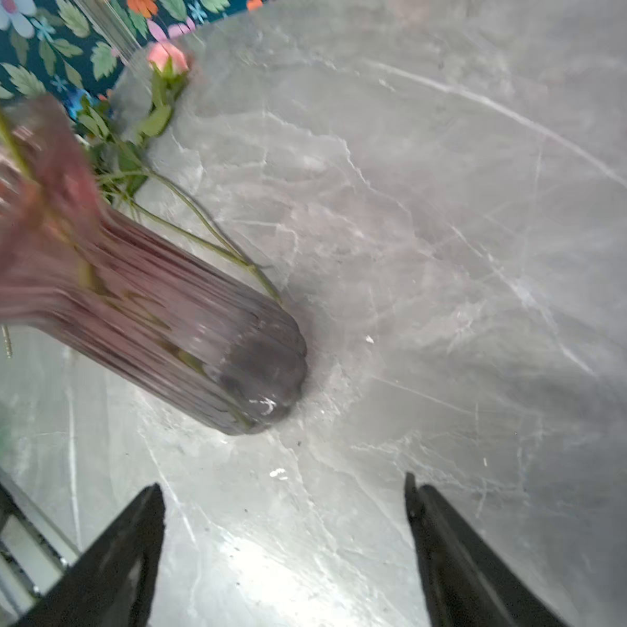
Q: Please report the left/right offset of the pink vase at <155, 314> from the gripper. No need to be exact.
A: left 0.06 metres
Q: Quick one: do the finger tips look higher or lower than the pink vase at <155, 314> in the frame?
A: lower
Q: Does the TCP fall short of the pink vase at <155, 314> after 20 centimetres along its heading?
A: no
